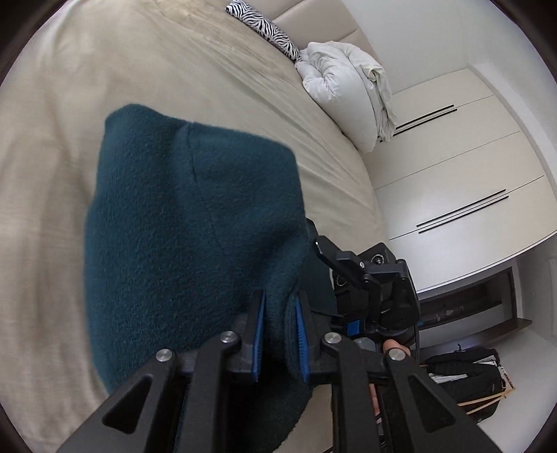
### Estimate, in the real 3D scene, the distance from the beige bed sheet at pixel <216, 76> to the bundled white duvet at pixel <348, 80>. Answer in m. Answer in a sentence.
A string stretched from the beige bed sheet at pixel <216, 76> to the bundled white duvet at pixel <348, 80> would measure 0.771 meters.

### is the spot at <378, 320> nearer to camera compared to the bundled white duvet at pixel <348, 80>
yes

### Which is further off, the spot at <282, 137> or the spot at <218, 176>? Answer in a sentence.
Given the spot at <282, 137> and the spot at <218, 176>, the farther one from the lens is the spot at <282, 137>.

